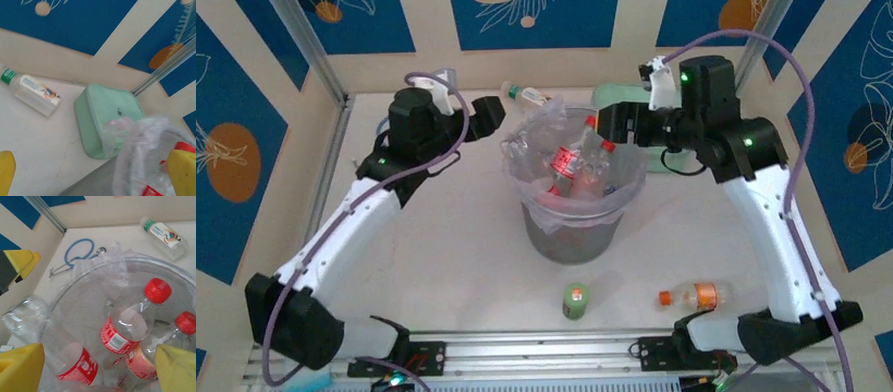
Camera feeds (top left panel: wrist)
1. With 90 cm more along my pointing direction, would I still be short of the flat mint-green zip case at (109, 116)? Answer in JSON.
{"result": false}
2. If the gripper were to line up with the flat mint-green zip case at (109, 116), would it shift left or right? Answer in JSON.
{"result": "right"}
